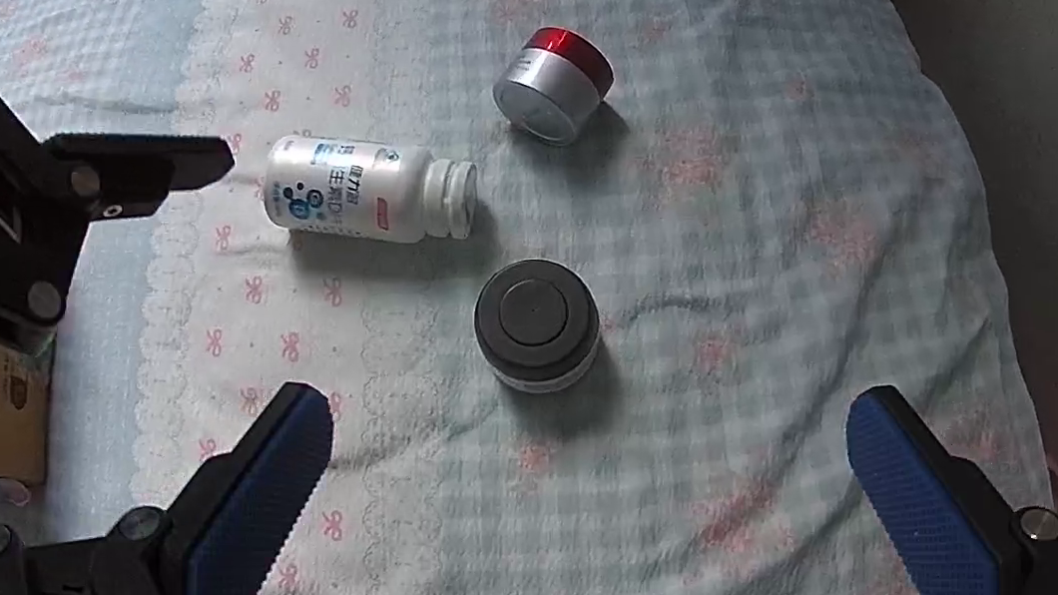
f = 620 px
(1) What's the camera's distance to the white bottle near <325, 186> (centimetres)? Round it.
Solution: 28 centimetres.
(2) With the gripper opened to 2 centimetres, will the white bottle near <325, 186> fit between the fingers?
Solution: Nope.
